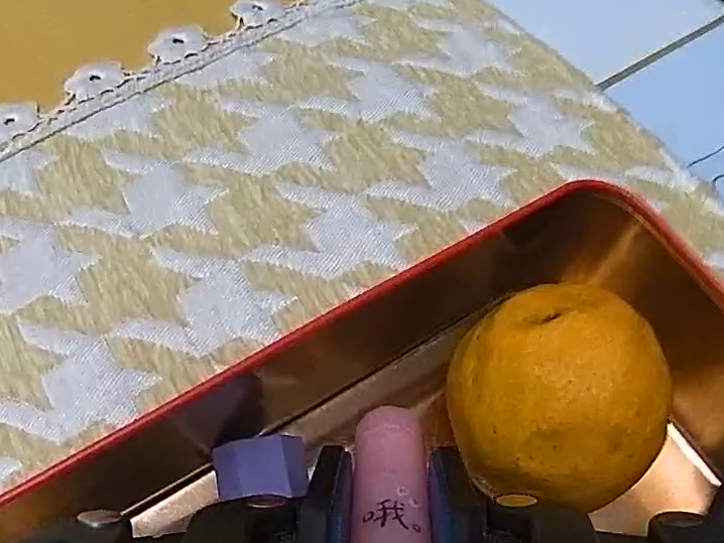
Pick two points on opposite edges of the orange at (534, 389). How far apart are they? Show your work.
True span: about 5.2 cm
Edge pixels: (446, 376), (671, 410)
Span in pixels = sqrt((671 - 446)^2 + (410 - 376)^2) = 228 px
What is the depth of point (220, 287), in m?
0.216
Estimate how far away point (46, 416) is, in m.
0.188
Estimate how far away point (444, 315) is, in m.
0.191
